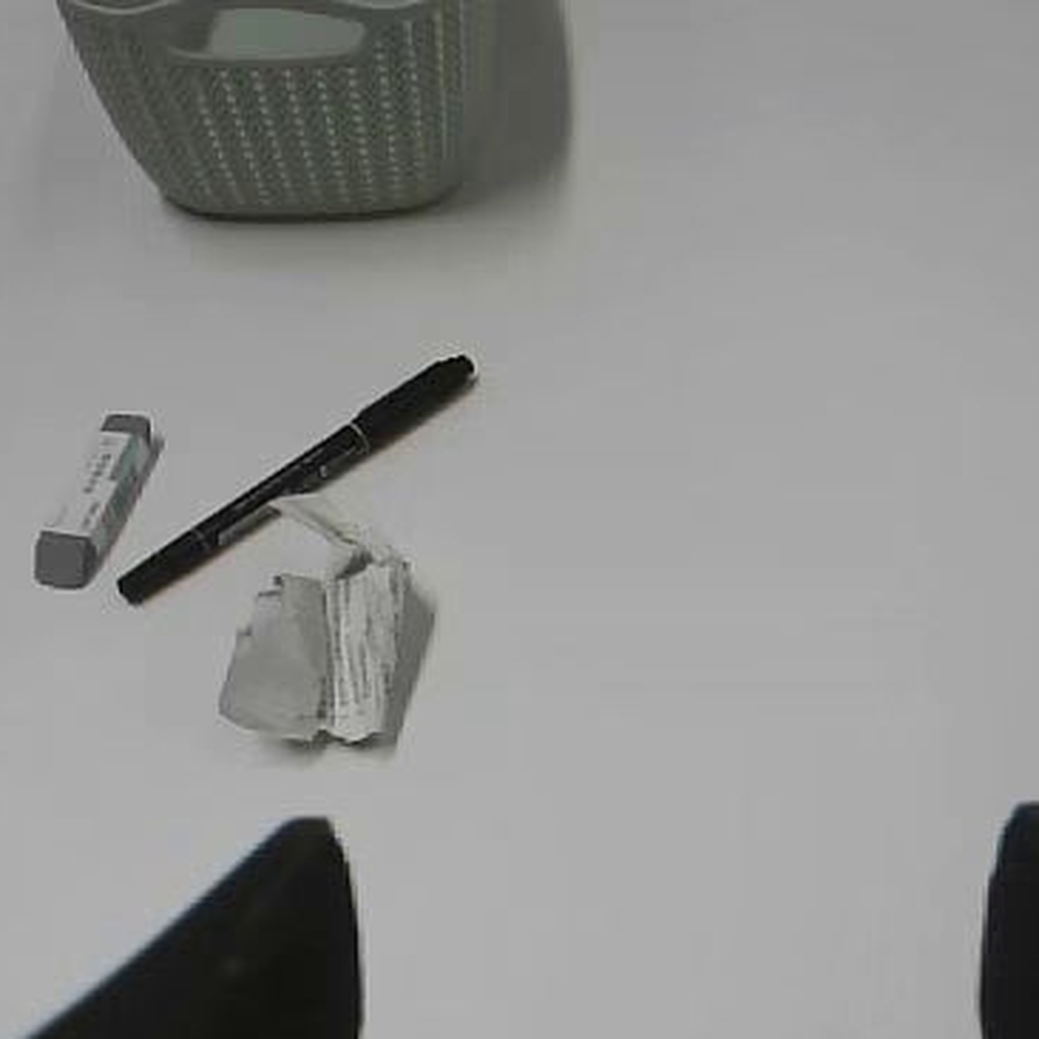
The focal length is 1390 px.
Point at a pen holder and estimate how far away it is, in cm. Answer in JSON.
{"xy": [256, 106], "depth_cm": 47.8}
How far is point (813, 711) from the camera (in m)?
0.399
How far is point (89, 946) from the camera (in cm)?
35.2
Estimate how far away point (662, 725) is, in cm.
39.5
